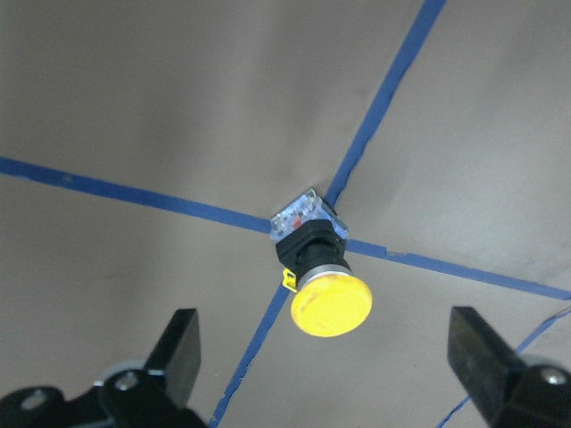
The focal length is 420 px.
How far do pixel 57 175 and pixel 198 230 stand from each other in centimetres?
7.8

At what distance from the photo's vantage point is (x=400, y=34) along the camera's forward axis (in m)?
0.20

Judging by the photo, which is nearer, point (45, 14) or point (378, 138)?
point (45, 14)

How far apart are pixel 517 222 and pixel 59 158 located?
0.28 meters

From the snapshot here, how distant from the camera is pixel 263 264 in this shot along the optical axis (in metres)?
0.27

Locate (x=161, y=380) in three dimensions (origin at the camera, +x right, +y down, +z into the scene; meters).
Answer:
(-0.033, 0.042, 0.105)

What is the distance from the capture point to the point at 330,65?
0.650 ft

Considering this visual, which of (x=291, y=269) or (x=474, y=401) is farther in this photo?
(x=291, y=269)

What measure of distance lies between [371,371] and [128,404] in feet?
0.99

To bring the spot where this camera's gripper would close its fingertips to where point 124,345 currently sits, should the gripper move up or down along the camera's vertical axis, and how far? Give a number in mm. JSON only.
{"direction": "down", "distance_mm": 54}

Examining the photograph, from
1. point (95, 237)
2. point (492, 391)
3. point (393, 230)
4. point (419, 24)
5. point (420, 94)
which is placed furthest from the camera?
point (393, 230)

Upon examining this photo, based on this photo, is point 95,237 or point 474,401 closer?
point 474,401

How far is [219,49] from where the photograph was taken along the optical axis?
186 mm

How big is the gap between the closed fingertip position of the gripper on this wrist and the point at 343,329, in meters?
0.04

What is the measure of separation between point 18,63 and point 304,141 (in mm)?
133

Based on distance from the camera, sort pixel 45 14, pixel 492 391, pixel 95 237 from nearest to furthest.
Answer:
1. pixel 492 391
2. pixel 45 14
3. pixel 95 237

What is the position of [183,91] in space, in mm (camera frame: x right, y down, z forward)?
(-51, -57, 195)

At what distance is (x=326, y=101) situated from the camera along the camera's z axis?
0.684ft

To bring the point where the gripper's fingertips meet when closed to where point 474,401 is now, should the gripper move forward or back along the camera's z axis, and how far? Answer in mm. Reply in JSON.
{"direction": "back", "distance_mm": 36}

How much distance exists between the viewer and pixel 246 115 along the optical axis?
0.21 metres

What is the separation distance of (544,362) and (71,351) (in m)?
0.41

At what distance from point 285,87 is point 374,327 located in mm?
203

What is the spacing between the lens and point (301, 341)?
0.32 m

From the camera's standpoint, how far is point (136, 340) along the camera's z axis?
289 millimetres

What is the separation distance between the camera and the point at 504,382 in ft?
0.34

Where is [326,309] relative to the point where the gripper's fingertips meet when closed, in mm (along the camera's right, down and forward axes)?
(4, 5, 27)

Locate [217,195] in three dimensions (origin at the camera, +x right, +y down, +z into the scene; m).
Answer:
(-0.042, -0.009, 0.231)
